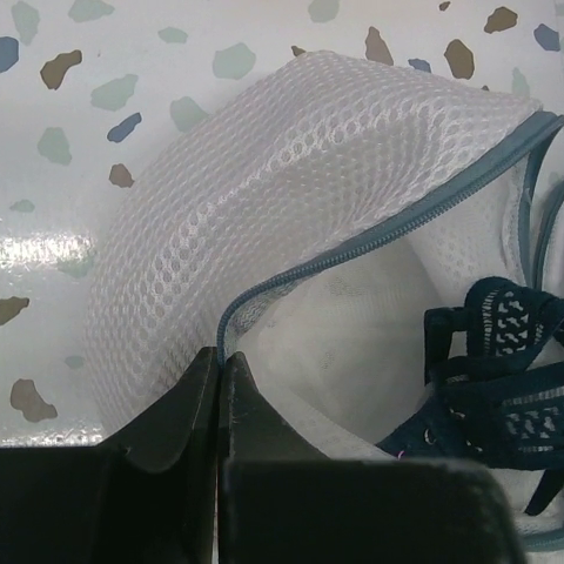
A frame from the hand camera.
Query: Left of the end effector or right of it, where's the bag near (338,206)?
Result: Right
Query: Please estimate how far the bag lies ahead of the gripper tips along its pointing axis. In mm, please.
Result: 30 mm
